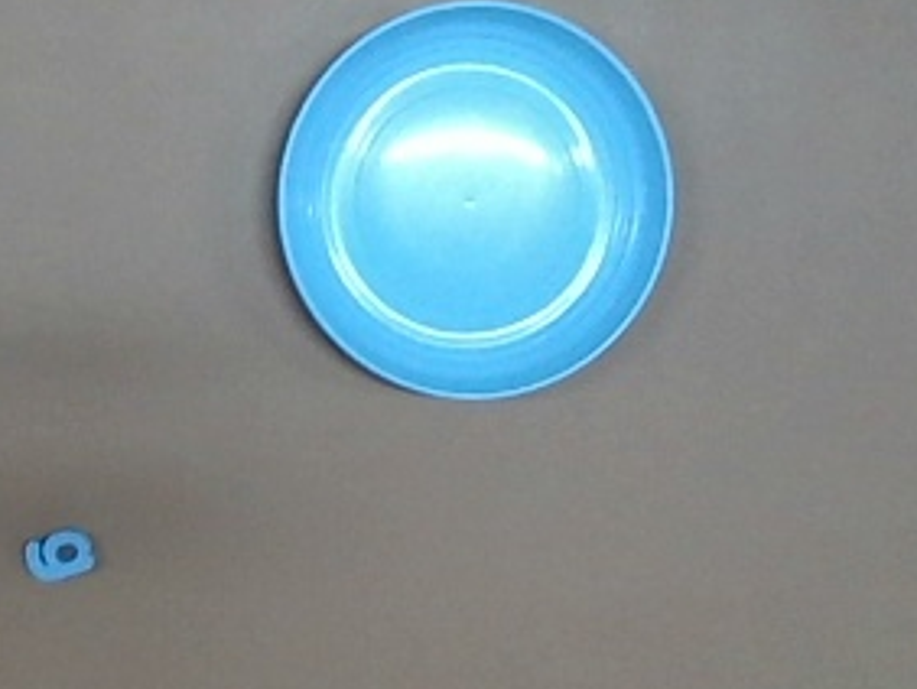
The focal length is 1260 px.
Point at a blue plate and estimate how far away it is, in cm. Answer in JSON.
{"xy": [476, 183], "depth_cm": 63.7}
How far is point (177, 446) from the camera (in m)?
0.650
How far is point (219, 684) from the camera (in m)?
0.663
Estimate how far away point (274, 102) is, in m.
0.636
